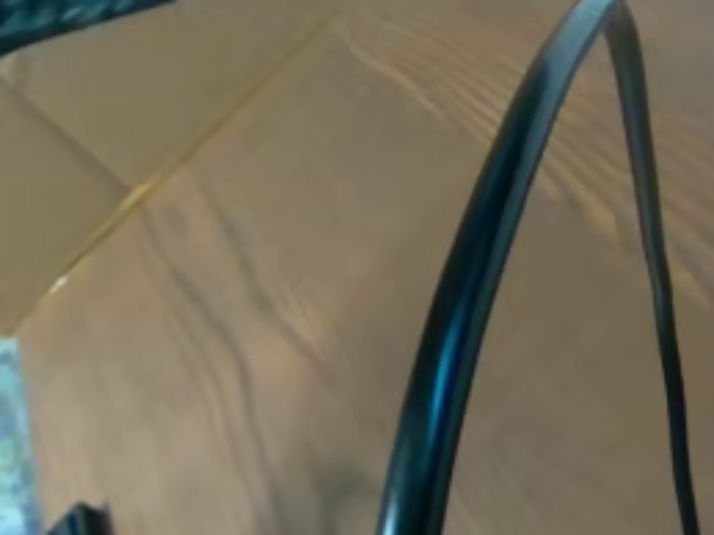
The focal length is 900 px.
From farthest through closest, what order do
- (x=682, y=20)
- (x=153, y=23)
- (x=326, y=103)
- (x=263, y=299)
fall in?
(x=153, y=23) → (x=326, y=103) → (x=263, y=299) → (x=682, y=20)

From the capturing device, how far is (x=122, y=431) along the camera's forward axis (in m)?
0.699

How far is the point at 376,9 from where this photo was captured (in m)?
0.865

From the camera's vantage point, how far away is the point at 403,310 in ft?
1.905

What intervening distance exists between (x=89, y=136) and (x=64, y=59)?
0.079 metres

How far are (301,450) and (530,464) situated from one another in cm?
16.5

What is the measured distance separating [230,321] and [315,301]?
0.288 feet

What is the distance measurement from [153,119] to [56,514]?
0.407 metres

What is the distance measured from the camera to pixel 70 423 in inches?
29.67

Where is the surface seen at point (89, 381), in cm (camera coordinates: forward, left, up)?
(77.6, 23.4, -10.1)

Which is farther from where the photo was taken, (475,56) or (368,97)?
(368,97)

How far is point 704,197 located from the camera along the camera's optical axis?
1.598 feet

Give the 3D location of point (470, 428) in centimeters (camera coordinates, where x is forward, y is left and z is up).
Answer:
(48.9, -6.2, -8.9)

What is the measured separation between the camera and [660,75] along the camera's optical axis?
0.567m

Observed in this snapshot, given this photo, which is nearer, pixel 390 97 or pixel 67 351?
pixel 390 97

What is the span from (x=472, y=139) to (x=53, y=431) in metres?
0.435

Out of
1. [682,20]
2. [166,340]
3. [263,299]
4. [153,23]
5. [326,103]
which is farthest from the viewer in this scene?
[153,23]

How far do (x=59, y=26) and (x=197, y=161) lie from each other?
0.760m

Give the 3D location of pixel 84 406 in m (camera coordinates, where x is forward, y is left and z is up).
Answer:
(0.757, 0.234, -0.120)

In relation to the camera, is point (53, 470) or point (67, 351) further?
point (67, 351)

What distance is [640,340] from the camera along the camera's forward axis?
1.494ft

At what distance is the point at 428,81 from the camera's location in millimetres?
728

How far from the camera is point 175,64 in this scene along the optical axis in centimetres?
89.0
